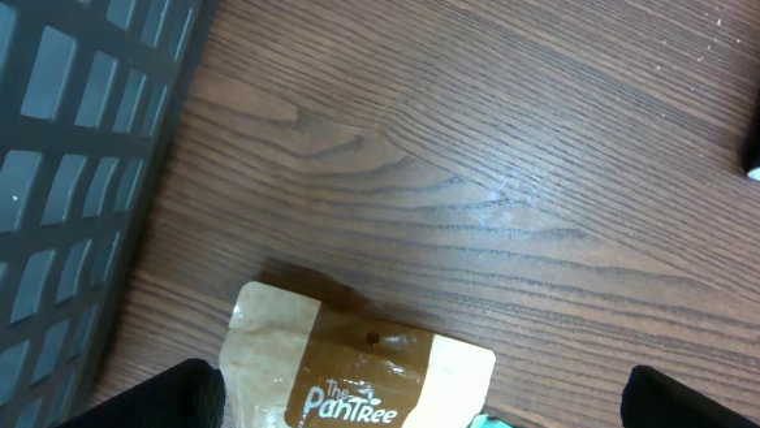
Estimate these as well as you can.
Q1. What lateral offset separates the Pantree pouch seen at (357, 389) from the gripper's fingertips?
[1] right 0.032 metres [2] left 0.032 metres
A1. 2

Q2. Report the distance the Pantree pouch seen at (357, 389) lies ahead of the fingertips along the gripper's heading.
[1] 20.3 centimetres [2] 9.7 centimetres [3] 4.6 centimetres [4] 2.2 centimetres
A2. 2

